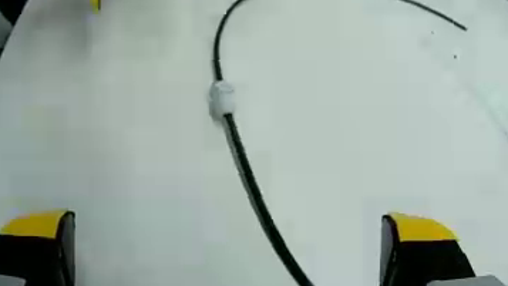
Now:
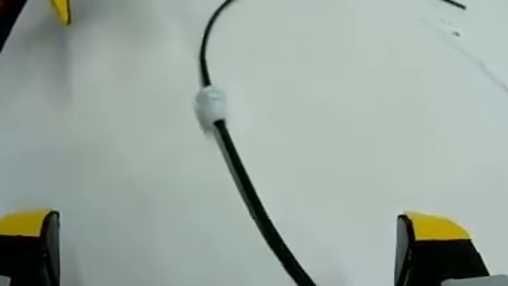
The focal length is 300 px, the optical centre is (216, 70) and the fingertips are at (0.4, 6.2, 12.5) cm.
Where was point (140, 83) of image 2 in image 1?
[156, 66]
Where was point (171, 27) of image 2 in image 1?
[186, 18]
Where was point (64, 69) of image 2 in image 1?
[82, 45]
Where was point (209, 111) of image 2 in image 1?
[219, 104]
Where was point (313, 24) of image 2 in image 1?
[321, 26]
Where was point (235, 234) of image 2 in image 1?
[237, 227]
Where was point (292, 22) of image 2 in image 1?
[302, 21]
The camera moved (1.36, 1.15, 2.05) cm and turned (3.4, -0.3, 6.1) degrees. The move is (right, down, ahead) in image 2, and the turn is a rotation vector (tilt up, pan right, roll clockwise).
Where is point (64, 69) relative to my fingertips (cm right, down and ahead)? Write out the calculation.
Same point in image 1: (82, 45)
Lens distortion: too large to triangulate
Estimated depth ≈ 30.3 cm
Right of the camera ≈ -16.8 cm
Down from the camera ≈ -0.1 cm
Offset = (right, down, depth) − fingertips = (-16.8, -0.1, 30.3) − (0.4, 6.2, 12.5) = (-17.2, -6.3, 17.8) cm
Between the fingers? no
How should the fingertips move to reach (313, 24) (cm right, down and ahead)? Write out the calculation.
Same point in image 1: (321, 26)
Lens distortion: small
With the camera's turn undone = (321, 26) rotated by (-3.4, 0.3, -6.1) degrees = (318, 33)
Parallax in y = 33 − 24 = 9 px, too small to triangulate
Estimated depth ≈ 34.0 cm
Right of the camera ≈ 11.6 cm
Down from the camera ≈ -5.4 cm
Offset = (right, down, depth) − fingertips = (11.6, -5.4, 34.0) − (0.4, 6.2, 12.5) = (11.2, -11.6, 21.5) cm
Between the fingers? no
